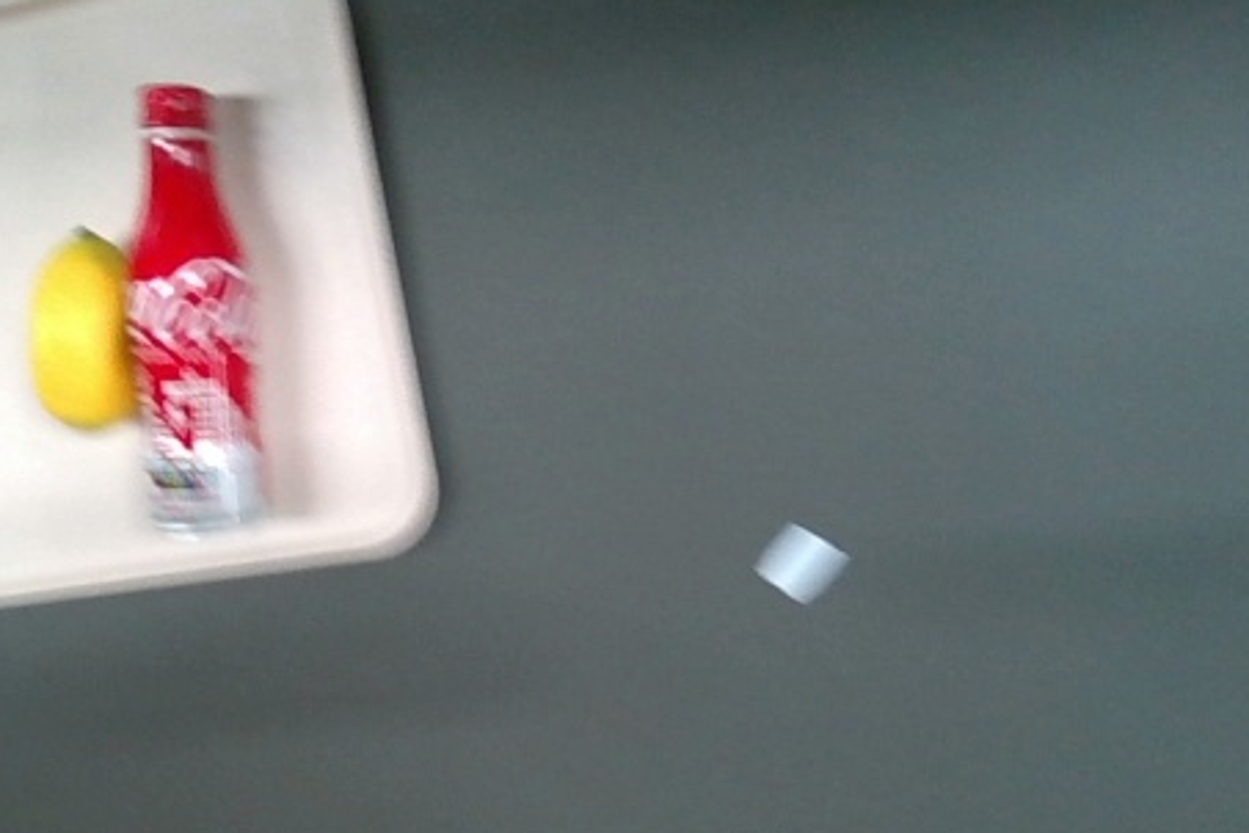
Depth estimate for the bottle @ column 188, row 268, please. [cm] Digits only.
43.0
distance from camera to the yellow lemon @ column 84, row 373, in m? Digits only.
0.439
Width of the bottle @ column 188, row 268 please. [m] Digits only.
0.050
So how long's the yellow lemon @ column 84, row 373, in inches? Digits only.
3.2
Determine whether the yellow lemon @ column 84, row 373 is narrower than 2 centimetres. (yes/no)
No
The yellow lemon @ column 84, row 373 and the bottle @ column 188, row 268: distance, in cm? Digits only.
6.3
